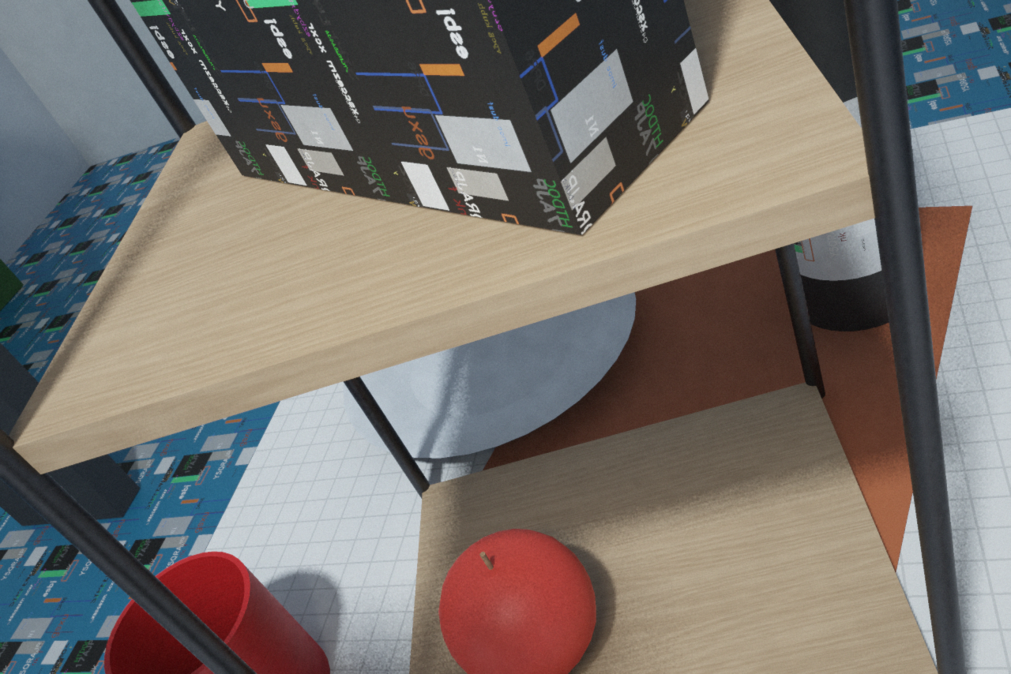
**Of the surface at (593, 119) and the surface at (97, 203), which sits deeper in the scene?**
surface at (97, 203)

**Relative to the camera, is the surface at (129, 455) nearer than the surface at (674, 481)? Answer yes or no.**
no

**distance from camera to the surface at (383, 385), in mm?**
641

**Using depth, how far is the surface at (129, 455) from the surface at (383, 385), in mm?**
1543

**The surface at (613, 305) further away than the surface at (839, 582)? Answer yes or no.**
yes

